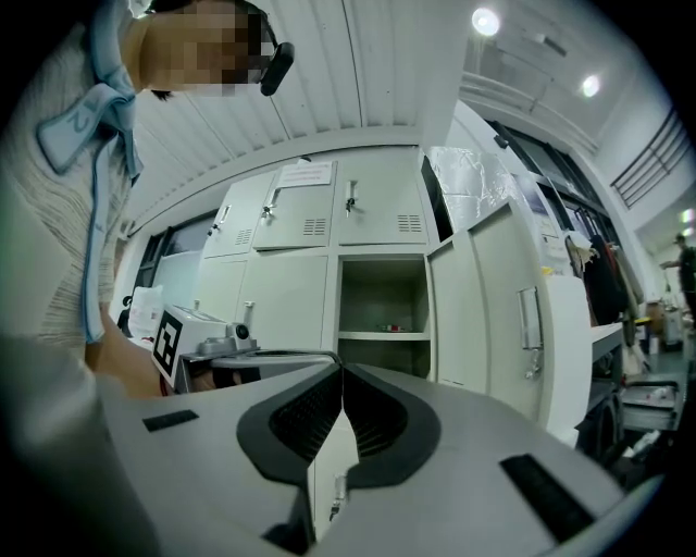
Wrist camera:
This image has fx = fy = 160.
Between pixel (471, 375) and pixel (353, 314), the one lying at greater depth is pixel (353, 314).
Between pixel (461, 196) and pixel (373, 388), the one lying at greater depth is pixel (461, 196).
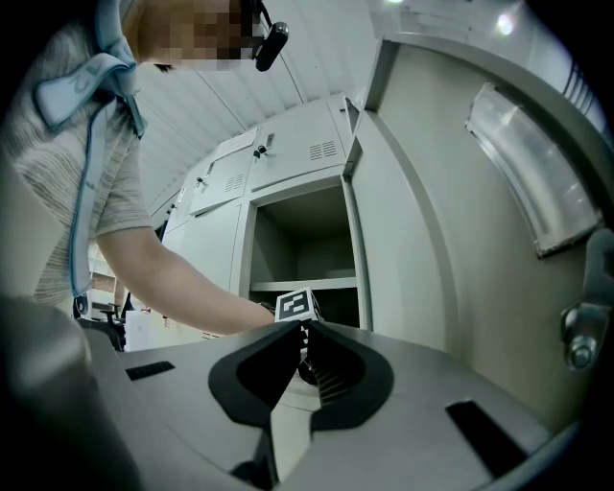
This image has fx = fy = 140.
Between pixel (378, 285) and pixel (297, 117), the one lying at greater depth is pixel (297, 117).
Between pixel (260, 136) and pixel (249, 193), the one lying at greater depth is pixel (260, 136).
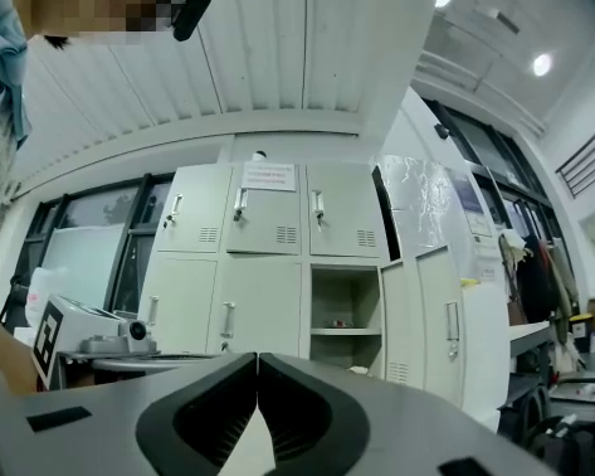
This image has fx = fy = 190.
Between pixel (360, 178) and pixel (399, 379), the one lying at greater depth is pixel (360, 178).
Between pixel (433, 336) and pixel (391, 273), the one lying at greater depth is pixel (391, 273).
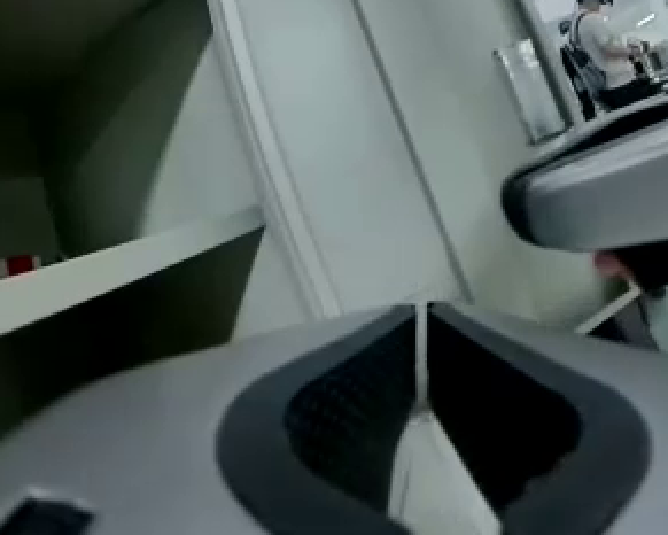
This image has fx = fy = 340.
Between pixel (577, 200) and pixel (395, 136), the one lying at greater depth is pixel (395, 136).
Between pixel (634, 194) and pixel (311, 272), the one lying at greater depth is pixel (311, 272).
